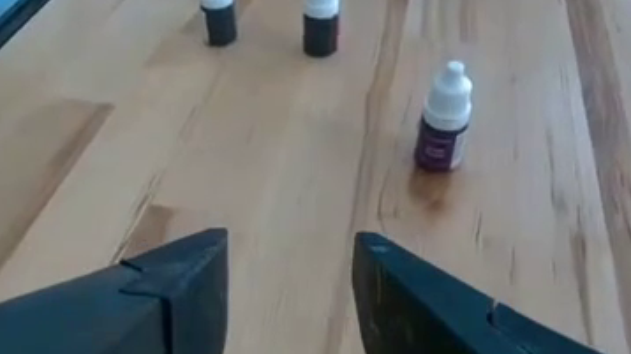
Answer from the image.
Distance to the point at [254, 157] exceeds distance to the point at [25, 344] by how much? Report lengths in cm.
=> 20.6 centimetres
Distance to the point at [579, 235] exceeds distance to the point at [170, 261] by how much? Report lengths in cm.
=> 14.6 centimetres
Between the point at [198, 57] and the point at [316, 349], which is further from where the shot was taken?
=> The point at [198, 57]
